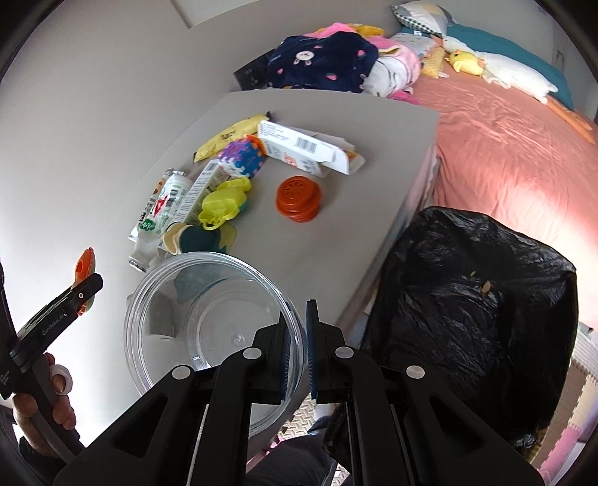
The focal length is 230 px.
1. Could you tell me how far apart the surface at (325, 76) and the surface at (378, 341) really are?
About 52.4cm
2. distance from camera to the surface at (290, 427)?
About 73.0cm
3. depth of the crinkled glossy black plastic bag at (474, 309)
About 36.5cm
